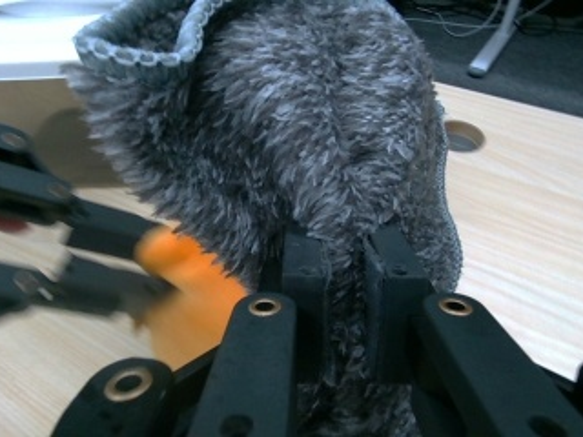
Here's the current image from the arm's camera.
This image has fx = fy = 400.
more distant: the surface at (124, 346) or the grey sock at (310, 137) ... the surface at (124, 346)
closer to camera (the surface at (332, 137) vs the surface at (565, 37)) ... the surface at (332, 137)
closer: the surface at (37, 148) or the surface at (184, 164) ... the surface at (184, 164)
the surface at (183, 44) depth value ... 8.5cm
